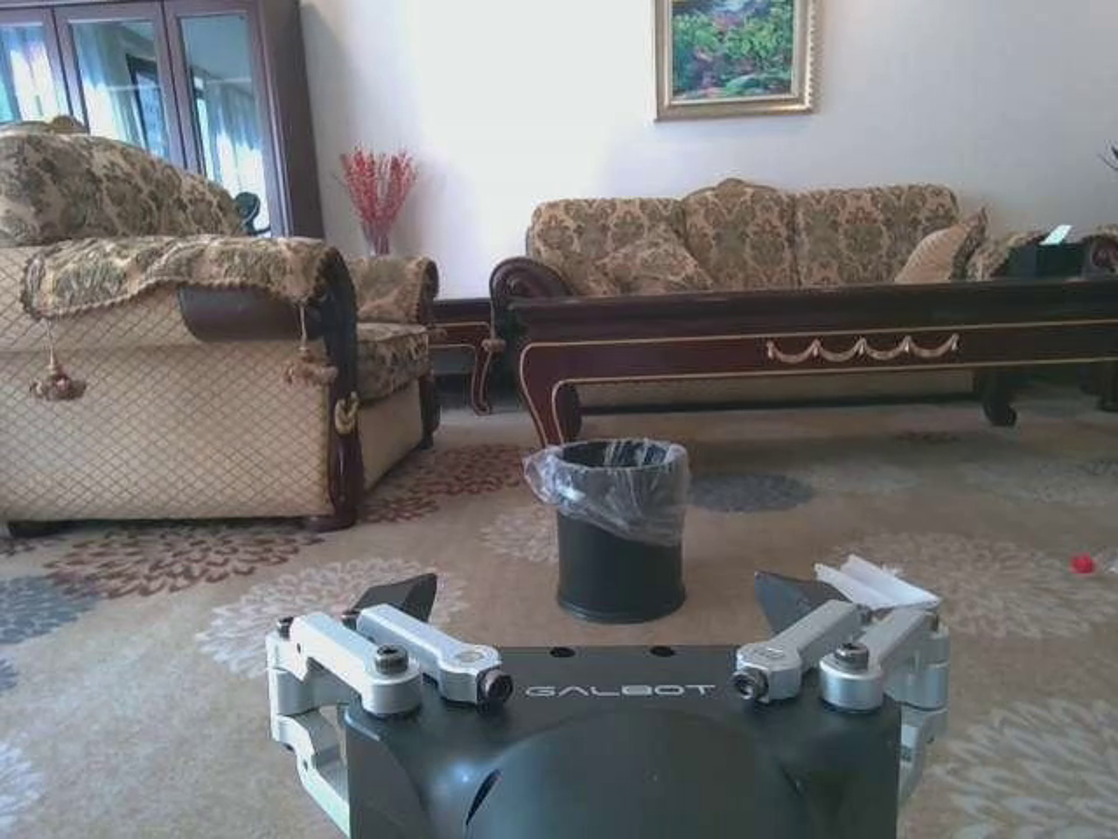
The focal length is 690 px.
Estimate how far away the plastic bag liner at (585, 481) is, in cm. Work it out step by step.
Physical span ≈ 27.5 cm
Opposite edges: (526, 473), (687, 497)
Apparent span = √((687 − 526)² + (497 − 473)²) = 163 px
Distance from the camera = focal length × physical span / apparent span = 690 × 27.5 / 163 = 116.4 cm
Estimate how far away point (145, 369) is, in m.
1.516
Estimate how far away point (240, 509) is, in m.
1.597
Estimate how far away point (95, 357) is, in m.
1.498
